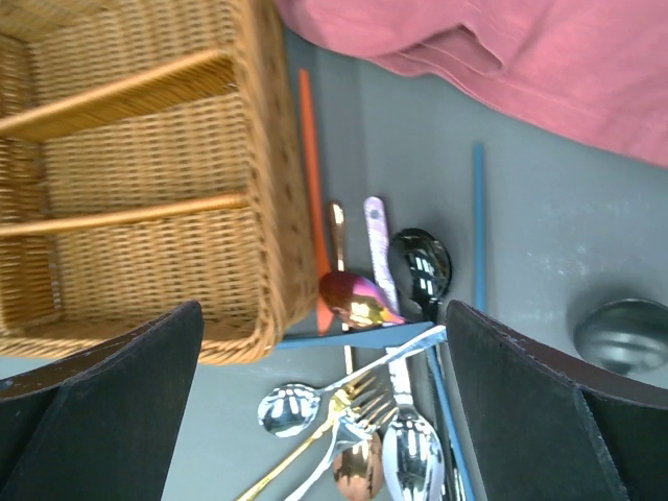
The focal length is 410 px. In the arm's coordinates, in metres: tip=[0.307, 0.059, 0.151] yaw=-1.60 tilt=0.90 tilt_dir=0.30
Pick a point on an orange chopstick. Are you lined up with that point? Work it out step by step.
Orange chopstick: pixel (324, 315)
Where the gripper would land if it went straight down: (396, 278)
Offset right in the picture ≈ -0.056 m
Offset up in the picture ≈ -0.031 m
Picture right, in the arm's axes = (cos(yaw), sin(yaw)) = (cos(-1.60), sin(-1.60)) = (-0.029, -1.000)
Picture up, in the arm's axes = (-sin(yaw), cos(yaw)) = (1.000, -0.029)
Move = offset right × picture right + offset up × picture up = -0.056 × (-0.029, -1.000) + (-0.031) × (1.000, -0.029) = (-0.029, 0.057) m
Goal = tip + move = (0.307, 0.059) + (-0.029, 0.057) = (0.278, 0.116) m
Distance to move = √((-0.029)² + 0.057²) = 0.064 m
Lined up (within 0.02 m)? 0.064 ≥ 0.02, so no
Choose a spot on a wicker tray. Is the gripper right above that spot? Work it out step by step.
Wicker tray: pixel (151, 185)
Where the gripper would land if it went straight down: (396, 278)
Offset right in the picture ≈ -0.209 m
Offset up in the picture ≈ 0.068 m
Picture right, in the arm's axes = (cos(yaw), sin(yaw)) = (cos(-1.60), sin(-1.60)) = (-0.029, -1.000)
Picture up, in the arm's axes = (-sin(yaw), cos(yaw)) = (1.000, -0.029)
Move = offset right × picture right + offset up × picture up = -0.209 × (-0.029, -1.000) + 0.068 × (1.000, -0.029) = (0.074, 0.207) m
Goal = tip + move = (0.307, 0.059) + (0.074, 0.207) = (0.381, 0.266) m
Distance to move = √(0.074² + 0.207²) = 0.220 m
Lined up (within 0.02 m)? 0.220 ≥ 0.02, so no
